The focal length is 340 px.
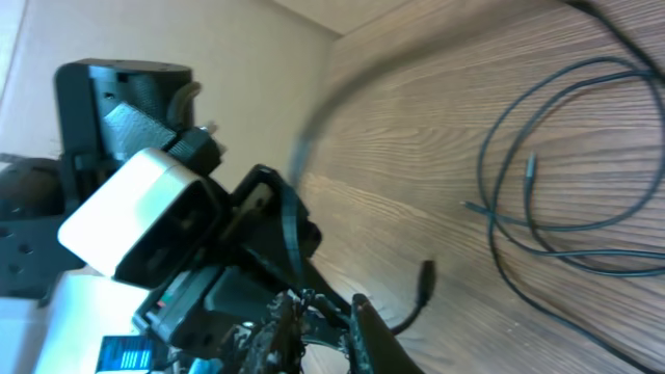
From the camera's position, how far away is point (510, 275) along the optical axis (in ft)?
1.17

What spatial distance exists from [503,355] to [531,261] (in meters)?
0.10

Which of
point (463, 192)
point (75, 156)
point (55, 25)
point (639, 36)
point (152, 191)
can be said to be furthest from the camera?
point (55, 25)

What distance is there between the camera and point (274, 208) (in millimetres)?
183

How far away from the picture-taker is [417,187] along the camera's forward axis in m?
0.52

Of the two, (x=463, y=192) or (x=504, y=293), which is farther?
(x=463, y=192)

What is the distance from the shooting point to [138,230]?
10.5cm

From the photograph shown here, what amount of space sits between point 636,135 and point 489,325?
229 millimetres

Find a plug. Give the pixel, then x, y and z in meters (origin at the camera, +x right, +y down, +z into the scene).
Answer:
(425, 279), at (0.132, 0.130, 0.463)

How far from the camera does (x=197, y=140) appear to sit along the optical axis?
0.12m

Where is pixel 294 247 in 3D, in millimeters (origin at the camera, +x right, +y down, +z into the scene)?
(-17, 29, 160)

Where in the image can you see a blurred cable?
[313,125]

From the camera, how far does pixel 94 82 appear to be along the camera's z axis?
176 mm

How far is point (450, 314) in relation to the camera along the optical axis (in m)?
0.41

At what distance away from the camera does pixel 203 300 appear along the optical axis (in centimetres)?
15.0

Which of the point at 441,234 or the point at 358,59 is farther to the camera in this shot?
the point at 358,59

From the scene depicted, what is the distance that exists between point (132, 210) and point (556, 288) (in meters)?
0.36

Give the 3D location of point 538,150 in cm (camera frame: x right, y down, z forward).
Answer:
(22.3, -3.8, 35.7)

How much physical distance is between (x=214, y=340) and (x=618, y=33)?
41.8 centimetres
